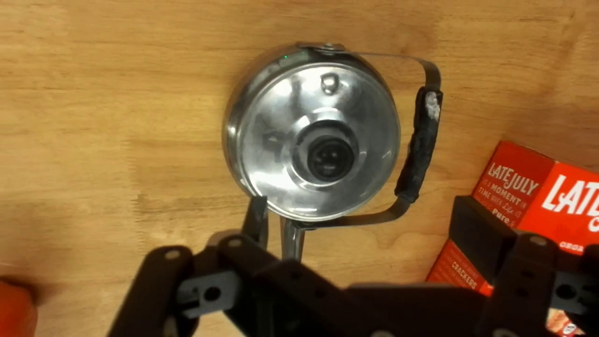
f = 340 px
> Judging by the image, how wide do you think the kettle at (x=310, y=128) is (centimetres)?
13.0 centimetres.
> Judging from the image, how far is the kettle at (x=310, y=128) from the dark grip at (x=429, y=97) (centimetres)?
7.6 centimetres.
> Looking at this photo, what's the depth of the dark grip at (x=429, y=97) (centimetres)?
20.6 centimetres.
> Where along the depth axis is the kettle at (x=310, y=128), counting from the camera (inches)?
7.5 inches.
